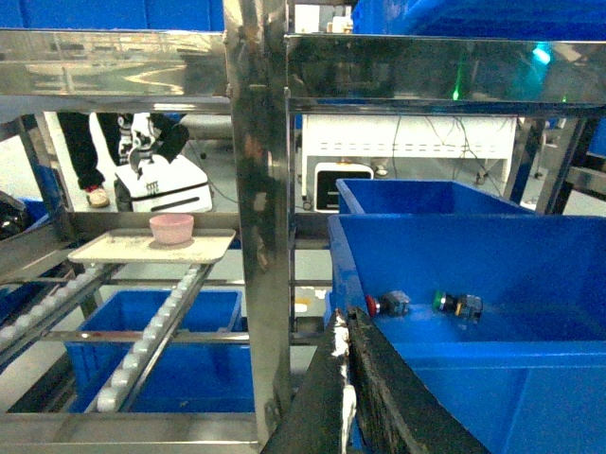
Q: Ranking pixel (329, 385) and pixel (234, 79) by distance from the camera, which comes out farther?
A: Pixel (234, 79).
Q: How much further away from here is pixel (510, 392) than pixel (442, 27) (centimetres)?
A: 5.2 centimetres.
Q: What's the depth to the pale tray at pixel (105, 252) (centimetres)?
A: 94.5 centimetres.
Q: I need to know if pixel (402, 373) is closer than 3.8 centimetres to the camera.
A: No.
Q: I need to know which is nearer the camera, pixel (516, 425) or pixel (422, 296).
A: Pixel (516, 425).
